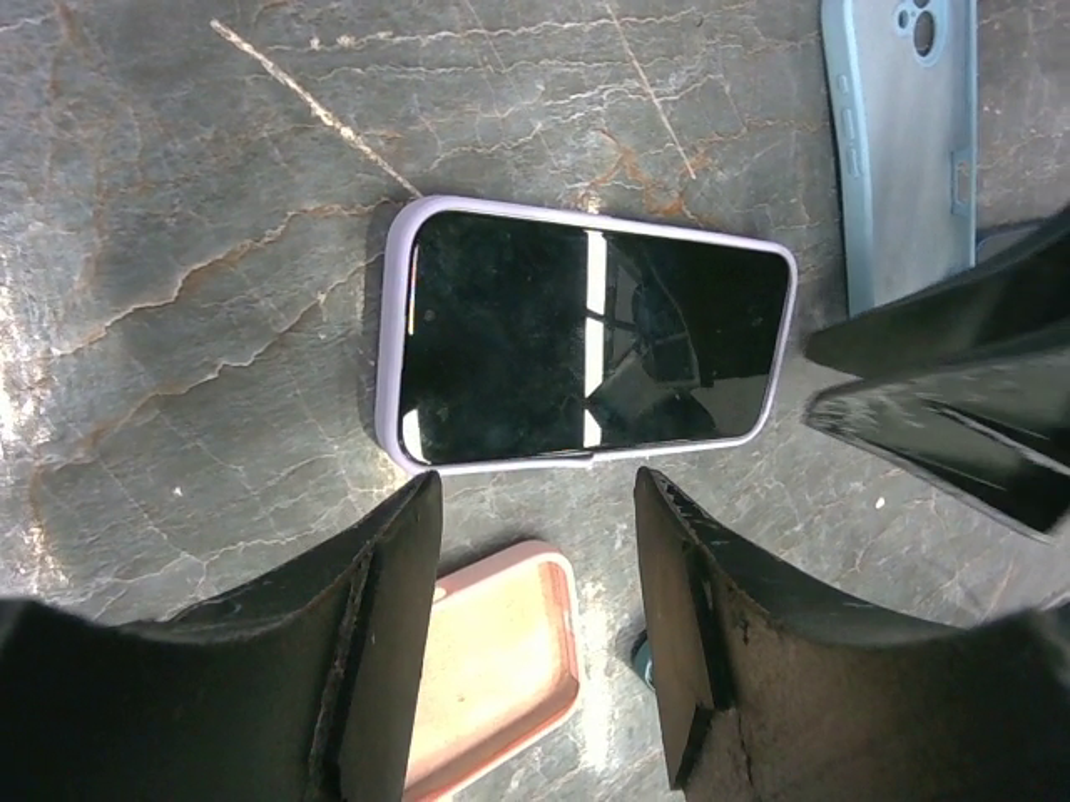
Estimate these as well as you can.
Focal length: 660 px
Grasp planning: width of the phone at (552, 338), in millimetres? 76 millimetres.
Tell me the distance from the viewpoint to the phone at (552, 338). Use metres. 0.191 metres.
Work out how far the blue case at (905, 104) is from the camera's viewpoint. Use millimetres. 258 millimetres.
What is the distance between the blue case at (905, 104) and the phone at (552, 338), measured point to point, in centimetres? 18.6 centimetres.
